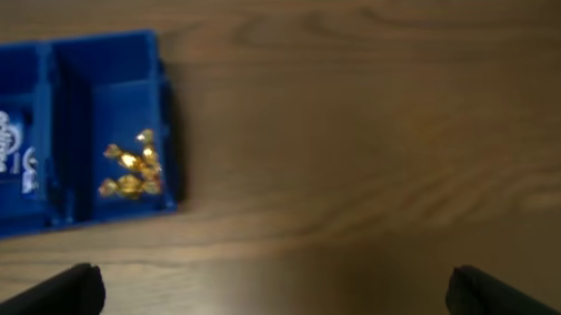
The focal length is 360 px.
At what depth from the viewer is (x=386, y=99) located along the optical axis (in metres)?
0.433

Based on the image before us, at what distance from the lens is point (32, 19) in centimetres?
42.6

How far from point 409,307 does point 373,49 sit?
300 millimetres

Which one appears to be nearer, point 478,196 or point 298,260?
point 298,260

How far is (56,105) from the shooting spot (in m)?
0.318

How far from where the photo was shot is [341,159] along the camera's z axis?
0.406 metres

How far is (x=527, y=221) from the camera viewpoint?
399 mm

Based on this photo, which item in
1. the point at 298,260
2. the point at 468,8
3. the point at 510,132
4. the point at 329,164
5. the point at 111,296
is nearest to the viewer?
the point at 111,296

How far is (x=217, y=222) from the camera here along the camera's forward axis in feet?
1.228

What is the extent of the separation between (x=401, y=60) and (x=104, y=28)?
36.2 cm

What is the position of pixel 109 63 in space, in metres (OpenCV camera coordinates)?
(-0.174, -0.096, 0.369)

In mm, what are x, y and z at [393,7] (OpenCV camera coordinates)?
(149, -198, 474)

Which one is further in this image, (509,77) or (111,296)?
(509,77)

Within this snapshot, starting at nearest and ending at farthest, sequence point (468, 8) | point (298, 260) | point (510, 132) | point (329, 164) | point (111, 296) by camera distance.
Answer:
point (111, 296), point (298, 260), point (329, 164), point (510, 132), point (468, 8)

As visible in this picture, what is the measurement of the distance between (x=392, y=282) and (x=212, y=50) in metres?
0.328

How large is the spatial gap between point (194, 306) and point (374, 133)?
0.265 metres

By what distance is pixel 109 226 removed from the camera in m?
0.365

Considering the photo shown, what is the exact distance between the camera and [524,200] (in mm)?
407

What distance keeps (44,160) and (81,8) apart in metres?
0.235

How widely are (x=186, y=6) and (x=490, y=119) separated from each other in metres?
0.397

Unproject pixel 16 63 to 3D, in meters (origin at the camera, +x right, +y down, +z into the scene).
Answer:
(-0.253, -0.090, 0.346)

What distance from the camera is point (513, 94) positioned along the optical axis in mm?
448

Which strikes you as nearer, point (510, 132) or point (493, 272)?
point (493, 272)
